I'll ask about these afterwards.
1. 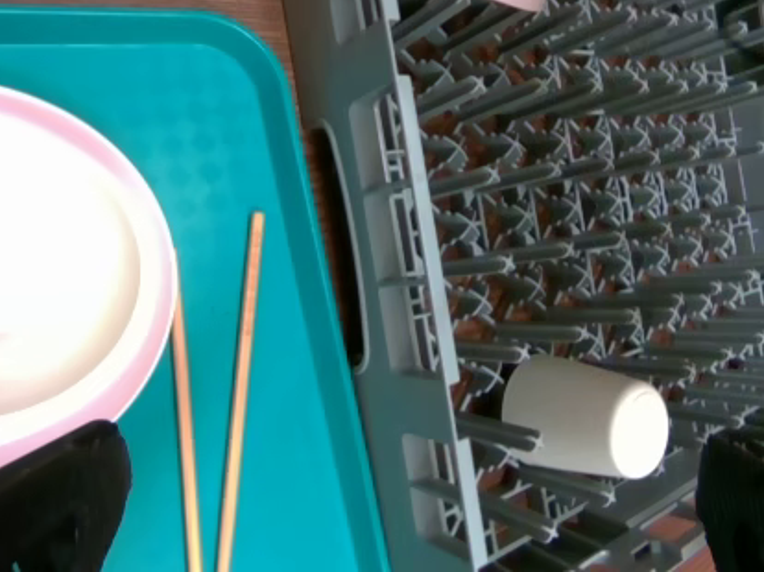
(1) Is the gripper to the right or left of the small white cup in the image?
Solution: Left.
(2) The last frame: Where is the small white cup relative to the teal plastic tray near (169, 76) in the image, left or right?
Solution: Right.
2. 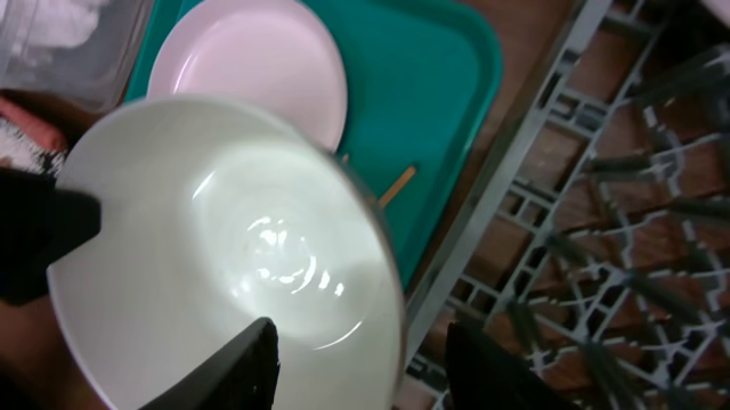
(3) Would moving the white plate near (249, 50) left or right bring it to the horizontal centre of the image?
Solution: Right.
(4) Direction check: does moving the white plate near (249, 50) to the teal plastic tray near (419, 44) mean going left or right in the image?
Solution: Right.
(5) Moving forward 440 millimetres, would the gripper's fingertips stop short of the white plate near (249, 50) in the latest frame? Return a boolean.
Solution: False
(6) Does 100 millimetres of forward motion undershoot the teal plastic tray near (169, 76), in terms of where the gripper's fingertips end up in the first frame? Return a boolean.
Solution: True
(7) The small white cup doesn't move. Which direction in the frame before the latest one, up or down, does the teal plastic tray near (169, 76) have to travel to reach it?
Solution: Down.
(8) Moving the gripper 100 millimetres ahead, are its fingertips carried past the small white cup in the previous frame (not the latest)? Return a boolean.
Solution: False
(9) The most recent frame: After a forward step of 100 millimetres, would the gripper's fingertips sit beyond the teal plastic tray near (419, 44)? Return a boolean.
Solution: False
